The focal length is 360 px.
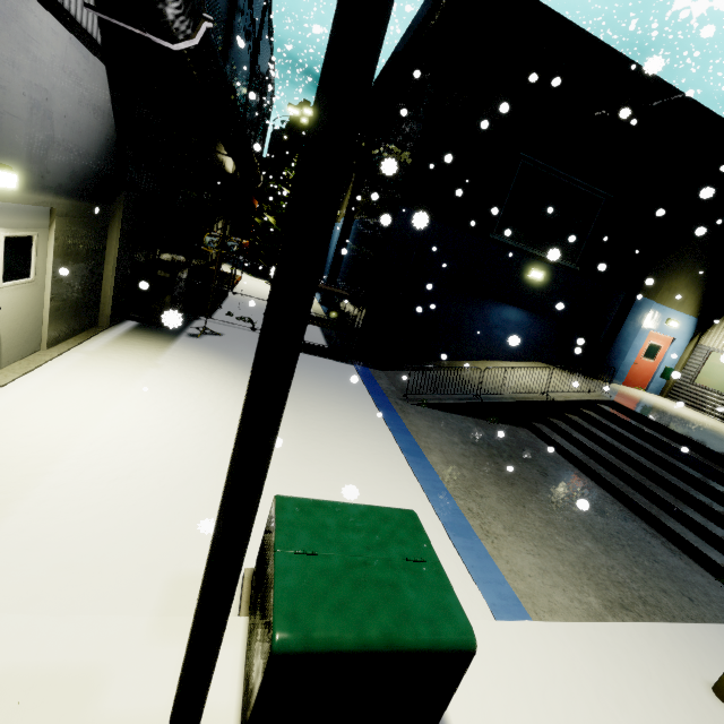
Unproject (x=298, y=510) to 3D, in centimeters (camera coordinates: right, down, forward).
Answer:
(-54, 125, 303)

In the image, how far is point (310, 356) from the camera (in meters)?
11.2

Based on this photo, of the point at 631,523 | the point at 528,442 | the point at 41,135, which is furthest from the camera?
the point at 528,442

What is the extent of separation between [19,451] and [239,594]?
3.16 meters

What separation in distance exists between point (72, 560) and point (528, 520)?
613cm

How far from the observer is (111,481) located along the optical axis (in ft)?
13.8

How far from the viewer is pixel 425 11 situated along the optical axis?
10195mm

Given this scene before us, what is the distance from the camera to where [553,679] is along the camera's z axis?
336 centimetres

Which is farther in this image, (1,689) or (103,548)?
(103,548)

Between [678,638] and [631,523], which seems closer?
[678,638]

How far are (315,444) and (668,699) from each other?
5.10 m

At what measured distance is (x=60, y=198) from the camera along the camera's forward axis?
593 centimetres

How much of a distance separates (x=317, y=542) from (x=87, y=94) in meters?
7.88

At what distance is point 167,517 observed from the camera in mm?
3961

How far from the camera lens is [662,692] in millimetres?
3592

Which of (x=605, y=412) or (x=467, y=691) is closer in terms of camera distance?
(x=467, y=691)

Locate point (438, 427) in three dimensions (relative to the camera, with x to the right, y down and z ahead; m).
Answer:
(1.85, 1.58, 8.79)

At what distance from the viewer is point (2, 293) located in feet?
17.2

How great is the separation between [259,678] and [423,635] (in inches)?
40.3

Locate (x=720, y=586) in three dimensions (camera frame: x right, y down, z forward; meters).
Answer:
(5.86, 3.68, 5.93)

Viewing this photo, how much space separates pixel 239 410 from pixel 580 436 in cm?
905

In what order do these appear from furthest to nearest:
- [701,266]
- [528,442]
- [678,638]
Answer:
[701,266], [528,442], [678,638]

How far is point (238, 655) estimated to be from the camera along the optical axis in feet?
9.13
